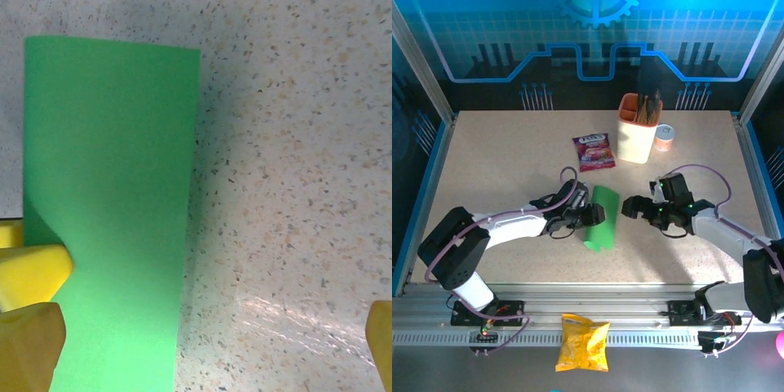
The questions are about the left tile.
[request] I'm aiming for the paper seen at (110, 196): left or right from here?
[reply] left
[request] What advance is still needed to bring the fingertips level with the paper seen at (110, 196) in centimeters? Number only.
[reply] 6.9
